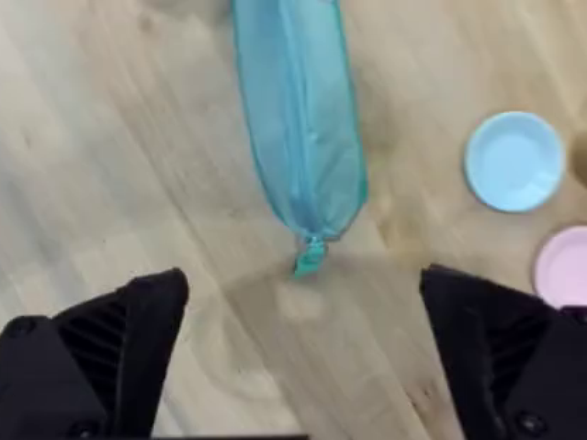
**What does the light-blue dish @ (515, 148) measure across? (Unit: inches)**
The light-blue dish @ (515, 148): about 3.2 in.

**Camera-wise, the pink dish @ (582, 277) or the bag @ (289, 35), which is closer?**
Should be the bag.

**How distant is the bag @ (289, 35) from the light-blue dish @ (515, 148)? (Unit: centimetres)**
Close to 21.0 cm.

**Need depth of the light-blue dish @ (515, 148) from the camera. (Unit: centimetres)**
Maybe 41.6 cm.

